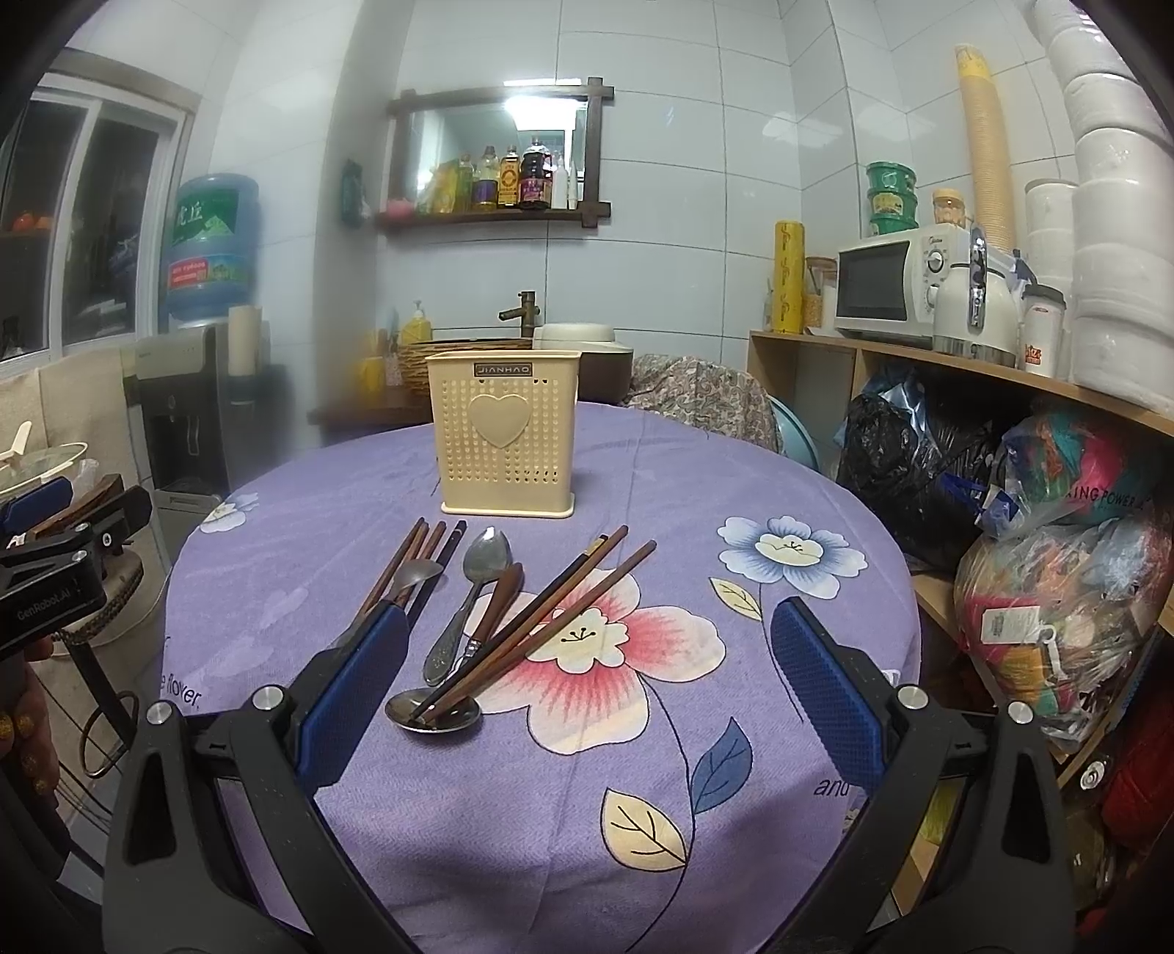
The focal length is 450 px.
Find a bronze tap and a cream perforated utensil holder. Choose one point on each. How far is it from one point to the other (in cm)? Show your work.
Bronze tap: at (527, 312), depth ≈ 129.8 cm
Cream perforated utensil holder: at (503, 409), depth ≈ 39.5 cm
Gap in the image plane ≈ 44.1 cm
Depth gap = 129.8 − 39.5 = 90.3 cm
Distance = √(gap in the image plane² + depth gap²) = √(44.1² + 90.3²) = 100.5 cm
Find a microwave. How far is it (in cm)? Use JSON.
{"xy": [890, 276], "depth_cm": 77.5}
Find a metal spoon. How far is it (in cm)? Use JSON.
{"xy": [486, 558], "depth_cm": 32.8}
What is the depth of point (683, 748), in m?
0.18
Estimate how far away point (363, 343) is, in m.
1.28
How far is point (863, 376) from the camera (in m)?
0.83
